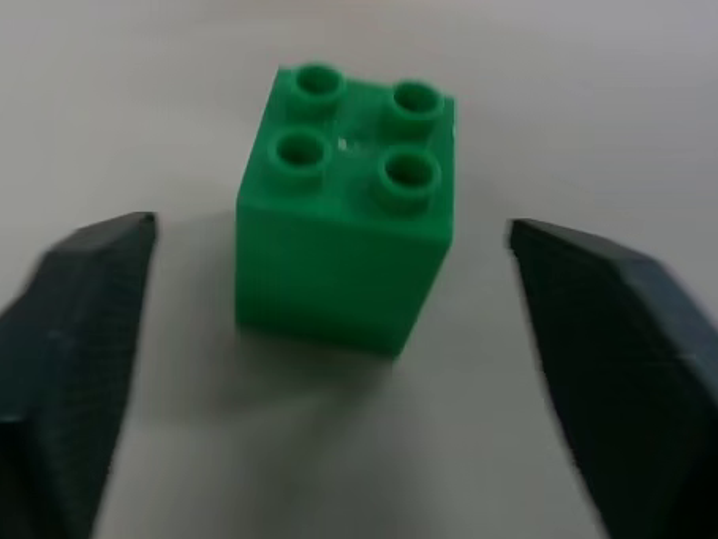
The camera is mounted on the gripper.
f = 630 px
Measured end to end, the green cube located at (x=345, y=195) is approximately 1.9 inches.
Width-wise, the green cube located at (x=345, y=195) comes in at 1.3 inches.
